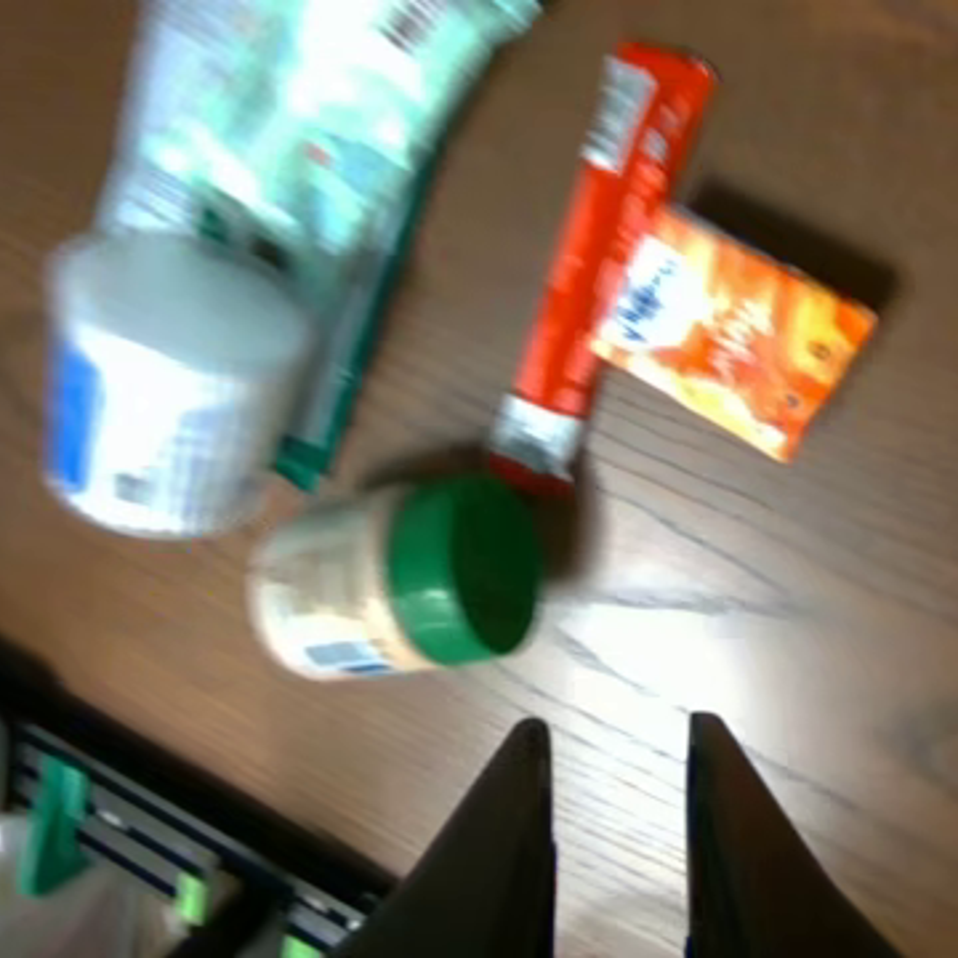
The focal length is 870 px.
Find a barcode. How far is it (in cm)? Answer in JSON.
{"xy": [626, 94], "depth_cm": 27.9}
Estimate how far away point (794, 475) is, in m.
0.29
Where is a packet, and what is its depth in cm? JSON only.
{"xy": [727, 331], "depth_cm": 25.9}
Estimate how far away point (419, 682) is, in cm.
36.0
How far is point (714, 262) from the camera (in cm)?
25.8
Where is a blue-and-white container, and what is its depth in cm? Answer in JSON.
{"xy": [182, 336], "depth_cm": 27.9}
